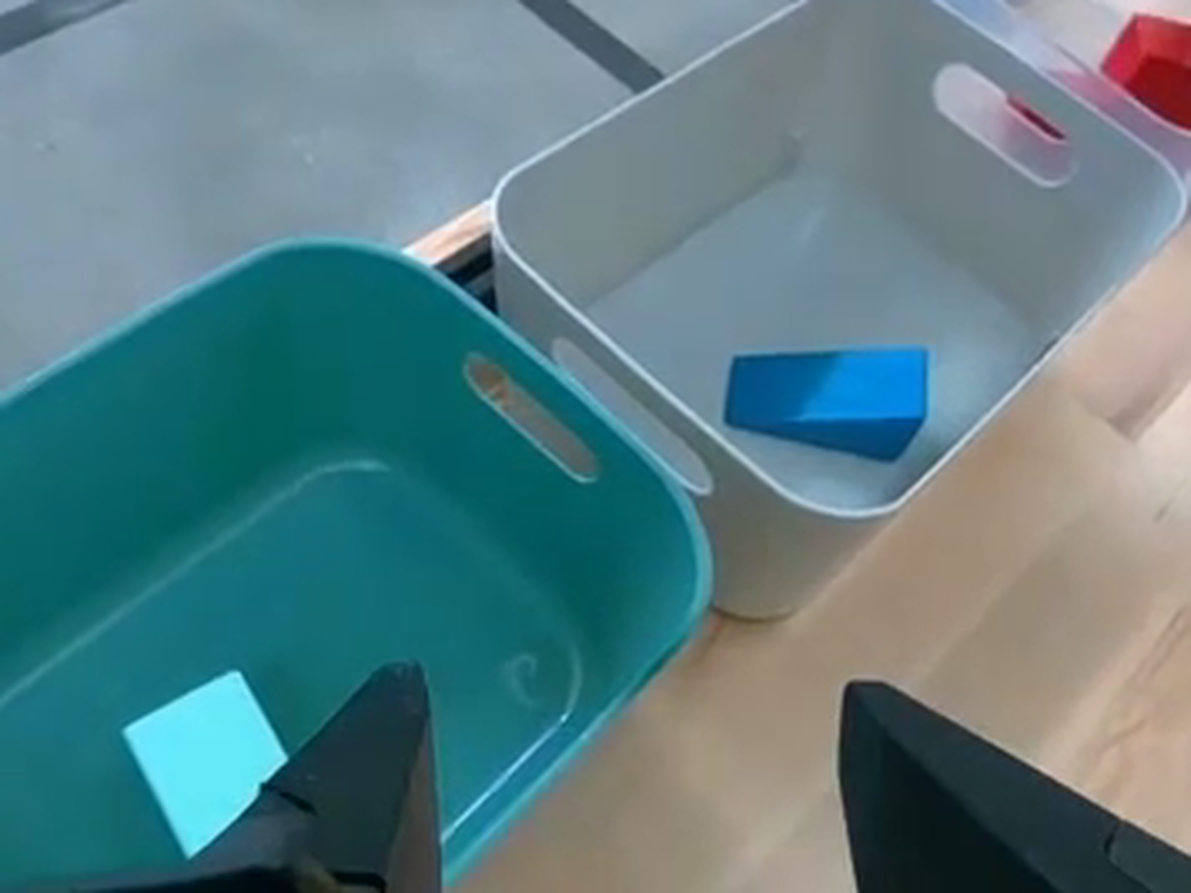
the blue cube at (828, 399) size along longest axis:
6 centimetres.
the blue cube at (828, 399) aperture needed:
3 centimetres.
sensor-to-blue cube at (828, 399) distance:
36 centimetres.
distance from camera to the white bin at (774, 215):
41 centimetres.
